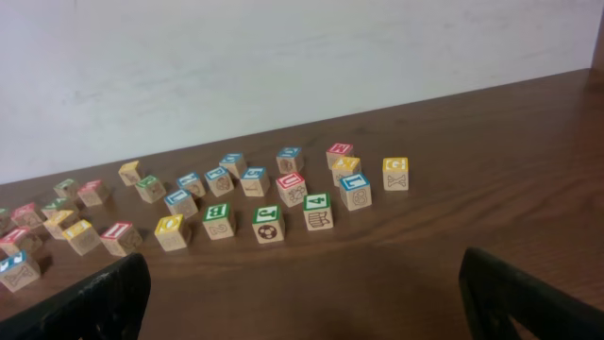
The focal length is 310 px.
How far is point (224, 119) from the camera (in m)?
0.612
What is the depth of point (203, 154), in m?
0.592
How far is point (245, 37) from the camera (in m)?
0.537
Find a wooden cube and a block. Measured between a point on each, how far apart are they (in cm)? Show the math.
Wooden cube: at (267, 223), depth: about 33.8 cm
Block: at (219, 216), depth: about 36.0 cm
Difference across the image: about 5.9 cm
Depth difference = 36.0 - 33.8 = 2.2 cm
Distance = sqrt(difference across the image^2 + depth difference^2) = sqrt(5.9^2 + 2.2^2) = 6.3 cm
